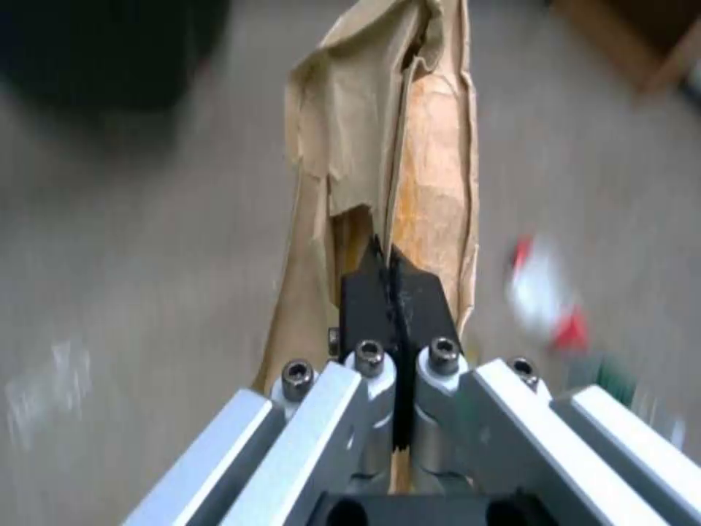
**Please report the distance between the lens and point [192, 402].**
37 cm

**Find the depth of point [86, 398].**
34 cm

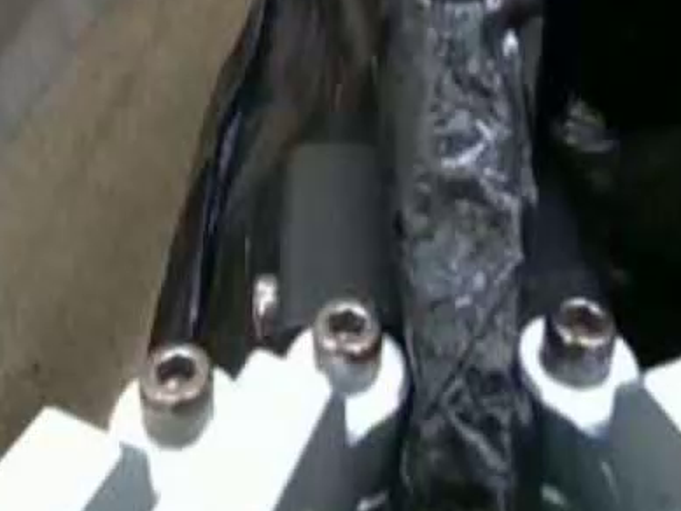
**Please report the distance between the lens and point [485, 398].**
8 cm

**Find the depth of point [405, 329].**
9 cm

